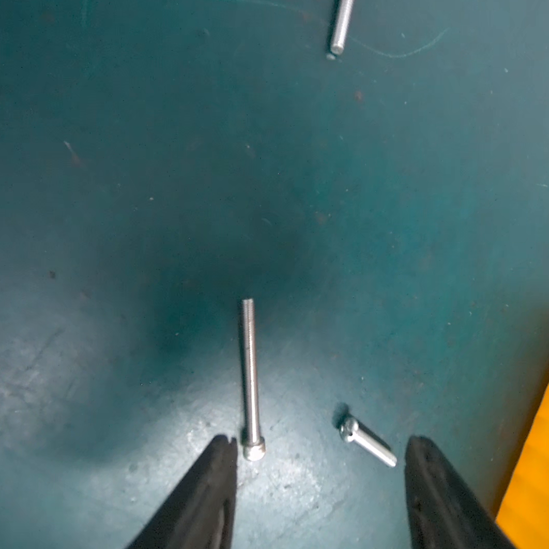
* **axial distance tip to the long screw near (249, 375):** 3 cm.
* **gripper lateral delta to the long screw near (249, 375):** Left: 3 cm.
* **tool tip to the short screw near (367, 442):** 6 cm.
